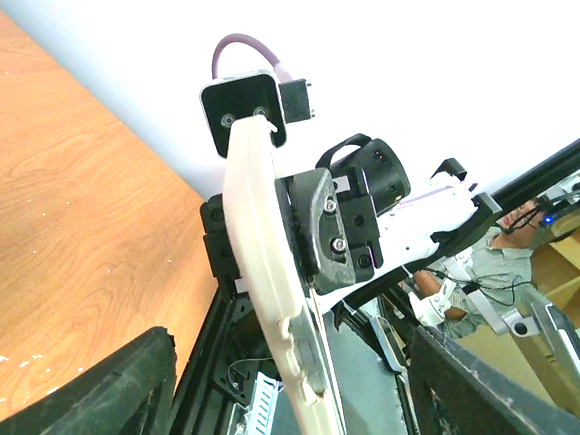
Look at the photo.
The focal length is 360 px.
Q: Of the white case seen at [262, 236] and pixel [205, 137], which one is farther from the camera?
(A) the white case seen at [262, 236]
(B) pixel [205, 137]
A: (B) pixel [205, 137]
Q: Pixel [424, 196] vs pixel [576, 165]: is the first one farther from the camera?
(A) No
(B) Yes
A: (A) No
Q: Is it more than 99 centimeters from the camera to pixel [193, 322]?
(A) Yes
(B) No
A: (B) No
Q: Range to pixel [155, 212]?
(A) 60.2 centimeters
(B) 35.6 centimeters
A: (A) 60.2 centimeters
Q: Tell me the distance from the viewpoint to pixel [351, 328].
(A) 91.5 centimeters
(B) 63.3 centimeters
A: (A) 91.5 centimeters
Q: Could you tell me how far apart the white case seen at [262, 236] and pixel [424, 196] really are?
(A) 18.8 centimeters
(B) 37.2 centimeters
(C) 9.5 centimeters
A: (B) 37.2 centimeters
